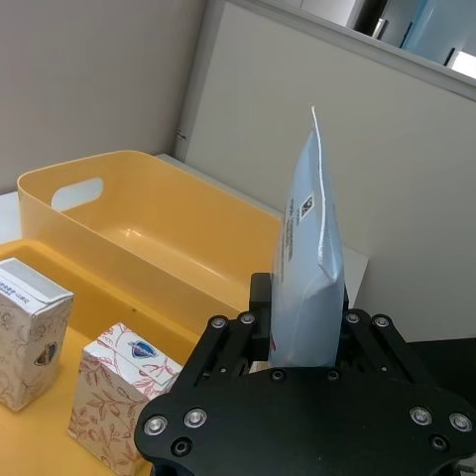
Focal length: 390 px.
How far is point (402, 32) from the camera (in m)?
2.64
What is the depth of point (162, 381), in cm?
25.2
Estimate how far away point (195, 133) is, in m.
0.83
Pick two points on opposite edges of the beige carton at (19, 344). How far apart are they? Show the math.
Real size ≈ 11.3 cm
Edge pixels: (19, 260), (19, 410)
Size in the image = 410 − 260 = 150 px
